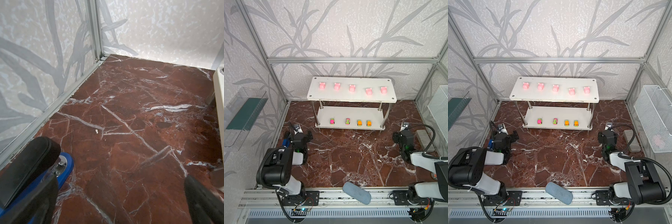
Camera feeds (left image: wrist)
Input: Align with the blue stapler located at [64, 165]: left or right? Reply in plain English.
Output: Left, as far as I can tell.
Input: Tell me how much farther the gripper must advance to line up with the blue stapler located at [64, 165]. No need to be exact. Reply in plain English.
Output: Something like 64 millimeters.
